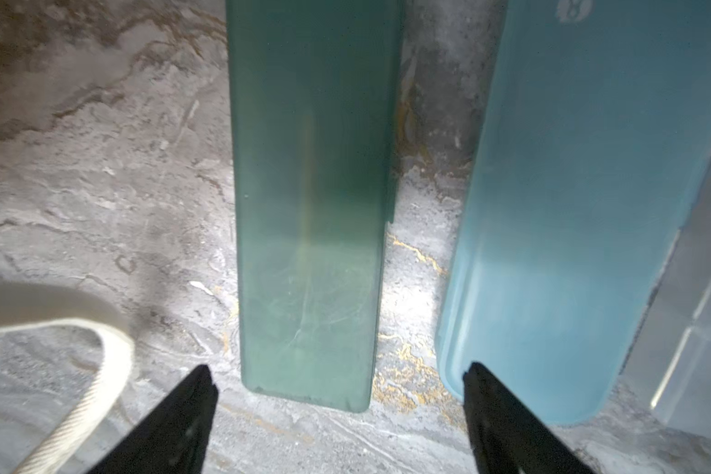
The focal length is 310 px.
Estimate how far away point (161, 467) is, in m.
0.070
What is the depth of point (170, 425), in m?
0.072
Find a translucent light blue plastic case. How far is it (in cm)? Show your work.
Pixel: (582, 178)
Opposite edges: (482, 131), (699, 189)
Apparent size = sqrt((699 - 482)**2 + (189 - 131)**2) = 225 px
Real size ~ 8.3 cm
Distance = focal length * real size / apparent size = 310 * 8.3 / 225 = 11.4 cm
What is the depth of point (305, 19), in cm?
11.8
